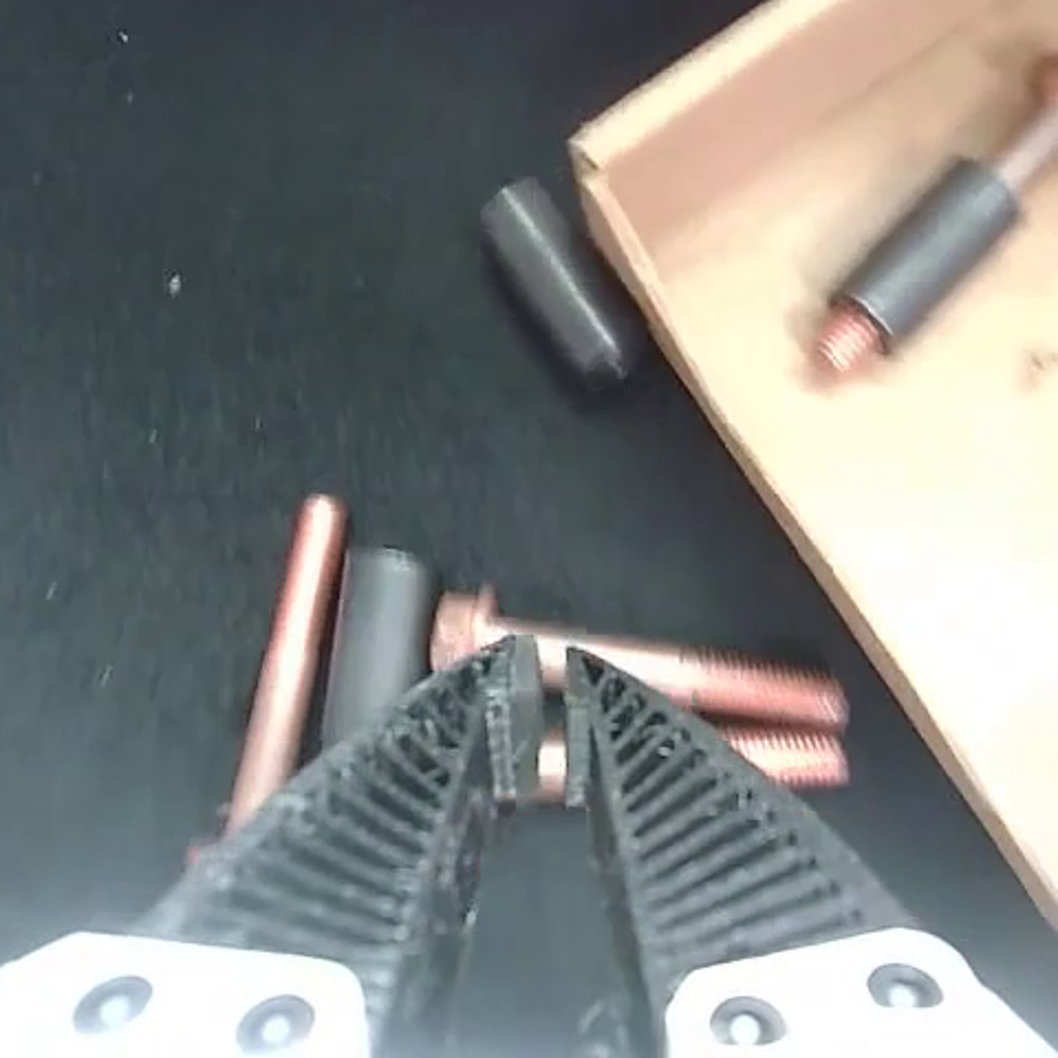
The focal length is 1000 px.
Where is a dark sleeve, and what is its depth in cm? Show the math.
Position in the image: (378, 635)
Edge pixels: (334, 644), (425, 658)
Apparent span = √((425 - 334)² + (658 - 644)²) = 92 px
Physical span ≈ 1.7 cm
Distance = focal length · physical span / apparent span = 1000 · 1.7 / 92 = 18.5 cm
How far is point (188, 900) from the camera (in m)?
0.083
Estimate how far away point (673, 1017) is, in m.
0.075
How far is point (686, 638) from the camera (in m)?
0.202
